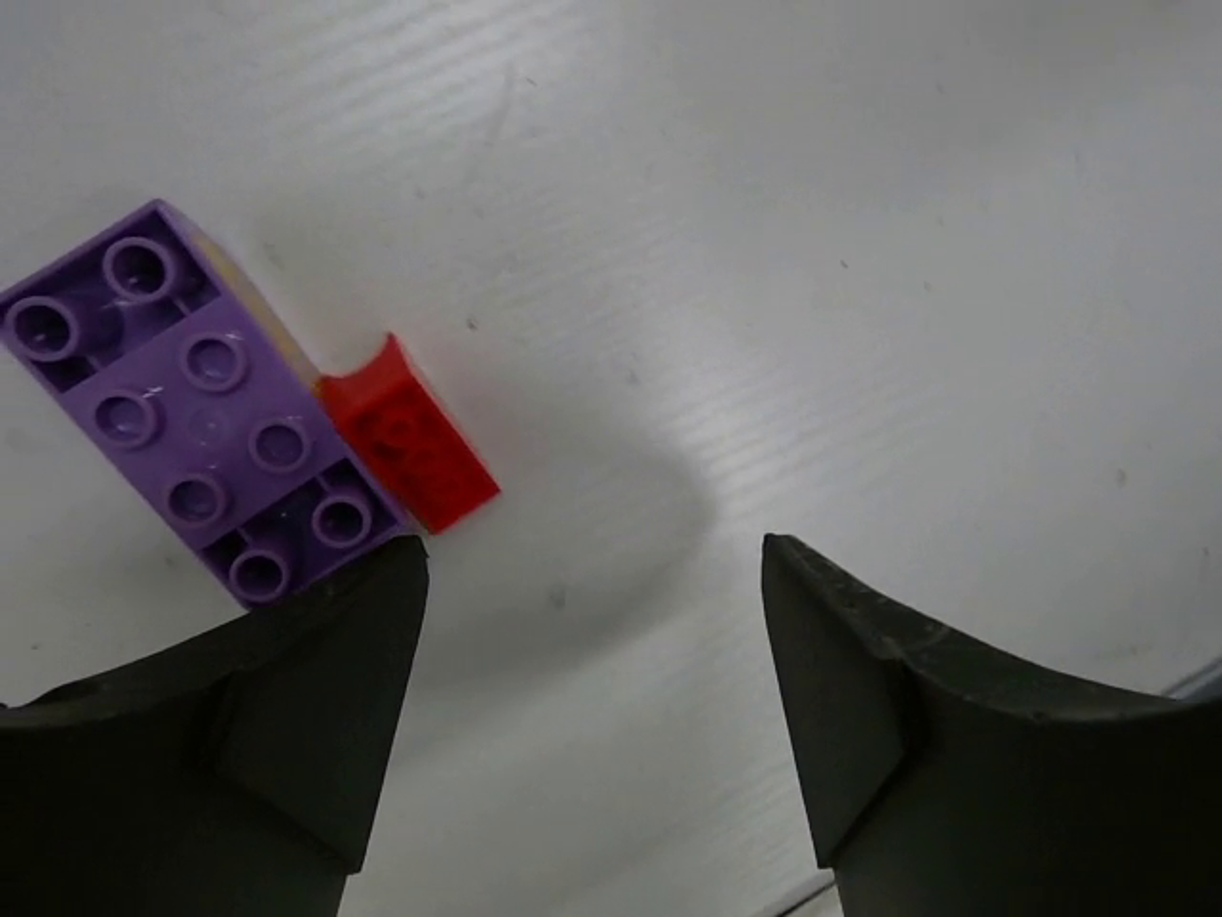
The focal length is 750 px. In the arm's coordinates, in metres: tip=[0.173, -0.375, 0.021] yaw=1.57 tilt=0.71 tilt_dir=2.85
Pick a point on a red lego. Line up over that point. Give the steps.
Red lego: pixel (379, 405)
Where the gripper would land: (577, 535)
Error right in the picture ≈ -0.037 m
Error up in the picture ≈ 0.032 m
Picture right, in the arm's axes = (cos(yaw), sin(yaw)) = (cos(1.57), sin(1.57)) = (0.001, 1.000)
Picture up, in the arm's axes = (-sin(yaw), cos(yaw)) = (-1.000, 0.001)
Move = error right * picture right + error up * picture up = -0.037 * (0.001, 1.000) + 0.032 * (-1.000, 0.001) = (-0.032, -0.037) m
Target = tip + move = (0.173, -0.375) + (-0.032, -0.037) = (0.141, -0.412) m
Length of the move = sqrt((-0.032)^2 + (-0.037)^2) = 0.049 m
Lined up to begin with (within 0.02 m)? 0.049 >= 0.02, so no
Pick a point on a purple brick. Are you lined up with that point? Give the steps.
Purple brick: pixel (128, 329)
Where the gripper would land: (577, 535)
Error right in the picture ≈ -0.074 m
Error up in the picture ≈ 0.045 m
Picture right, in the arm's axes = (cos(yaw), sin(yaw)) = (cos(1.57), sin(1.57)) = (0.001, 1.000)
Picture up, in the arm's axes = (-sin(yaw), cos(yaw)) = (-1.000, 0.001)
Move = error right * picture right + error up * picture up = -0.074 * (0.001, 1.000) + 0.045 * (-1.000, 0.001) = (-0.045, -0.074) m
Target = tip + move = (0.173, -0.375) + (-0.045, -0.074) = (0.128, -0.449) m
Length of the move = sqrt((-0.045)^2 + (-0.074)^2) = 0.087 m
Lined up (within 0.02 m)? 0.087 >= 0.02, so no
